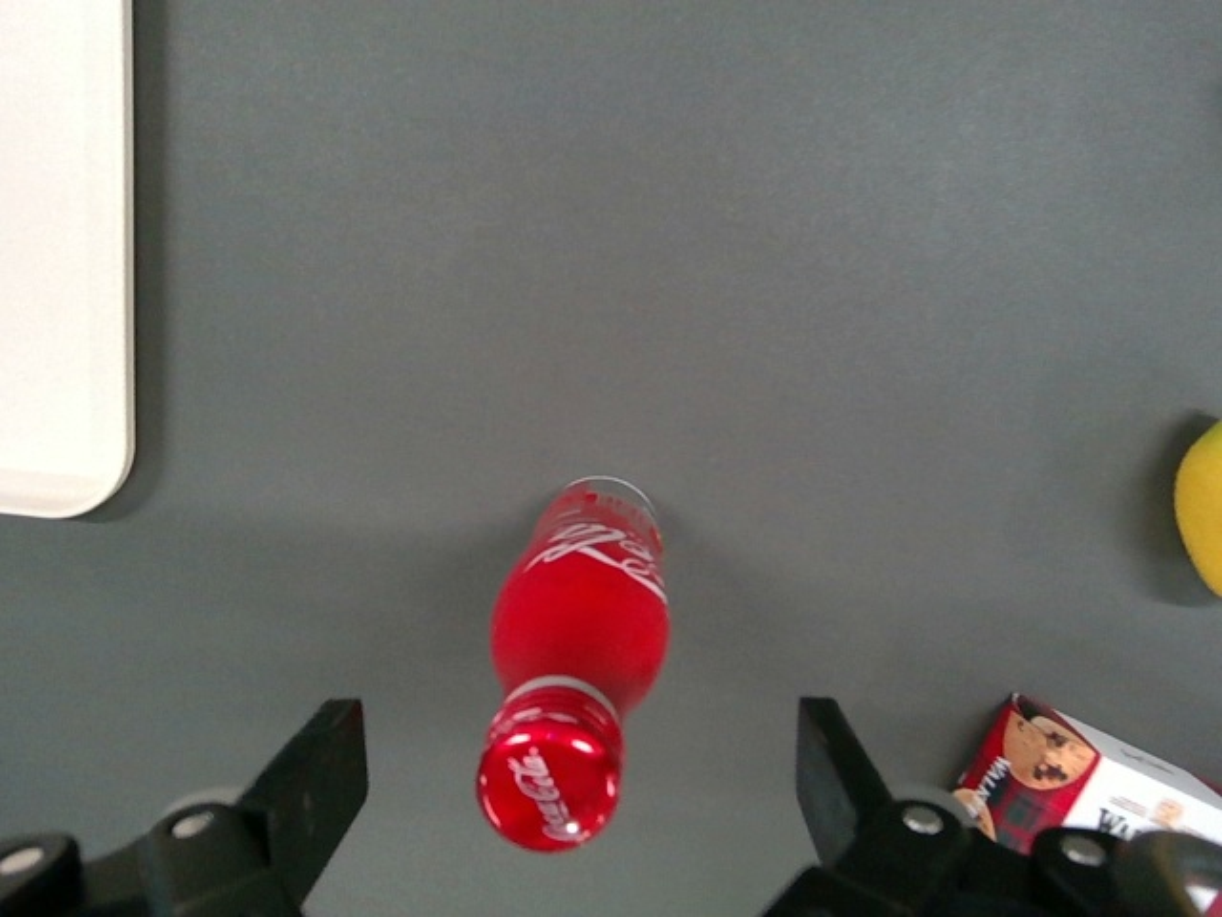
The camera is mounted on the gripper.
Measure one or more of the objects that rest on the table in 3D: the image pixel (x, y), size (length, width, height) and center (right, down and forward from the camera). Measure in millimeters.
1. red coca-cola bottle: [579, 631]; [49, 42, 177]; [-8, 40, 232] mm

